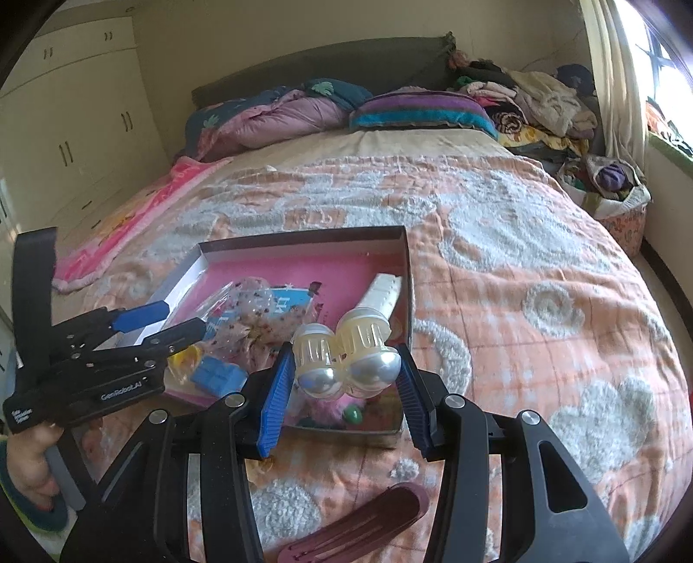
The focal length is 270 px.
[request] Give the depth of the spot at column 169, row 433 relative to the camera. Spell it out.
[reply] five centimetres
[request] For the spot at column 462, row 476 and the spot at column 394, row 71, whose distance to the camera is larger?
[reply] the spot at column 394, row 71
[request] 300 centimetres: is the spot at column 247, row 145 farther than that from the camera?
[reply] no
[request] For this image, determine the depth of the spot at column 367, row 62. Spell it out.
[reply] one hundred thirty-nine centimetres
